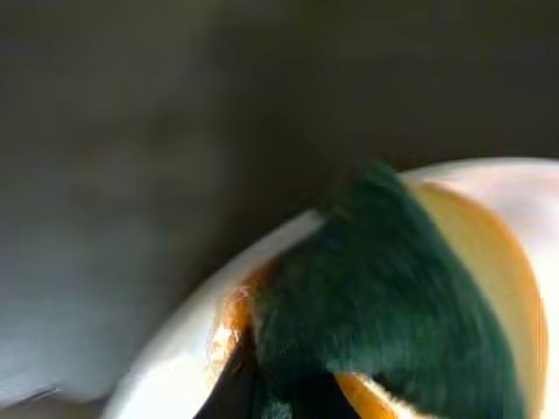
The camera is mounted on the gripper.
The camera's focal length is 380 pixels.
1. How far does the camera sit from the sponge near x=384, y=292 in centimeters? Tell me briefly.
The camera is 10.0cm from the sponge near x=384, y=292.
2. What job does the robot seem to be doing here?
It seems to be wiping a white dish with a dark green, soft-looking object.
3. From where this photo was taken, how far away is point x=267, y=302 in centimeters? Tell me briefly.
The camera is 9.1cm from point x=267, y=302.
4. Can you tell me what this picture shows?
A blurry close-up shows a dark green, soft-looking object at the gripper, over a white rounded dish with orange and yellow areas, against a dark background.
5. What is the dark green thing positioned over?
A white rounded dish
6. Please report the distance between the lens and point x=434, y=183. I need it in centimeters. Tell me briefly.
Estimated at 10.2cm.
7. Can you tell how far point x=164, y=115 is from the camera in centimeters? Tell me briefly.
It's about 8.5cm away.
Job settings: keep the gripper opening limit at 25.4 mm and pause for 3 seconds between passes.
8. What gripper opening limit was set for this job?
The gripper opening limit is 25.4 mm.
